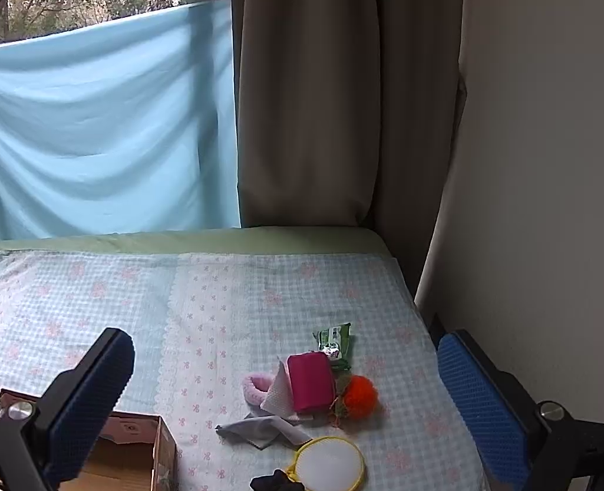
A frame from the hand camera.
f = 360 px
[request] Depth check: which is nearer the camera, the yellow-rimmed round puff at <328, 468> or the checked bedsheet at <223, 299>?
[reply] the yellow-rimmed round puff
[request] Using depth, how far is the checked bedsheet at <223, 299> from the black scrap at <276, 488>? Roughly is fine. Don't use digits.
[reply] four hundred forty-four millimetres
[request] Range to the black scrap at <276, 488>? Roughly is fine. Don't use digits.
[reply] four hundred thirty-eight millimetres
[request] The surface at <568, 104> — depth? Roughly is fine. Don't use digits.
[reply] four hundred forty-five millimetres
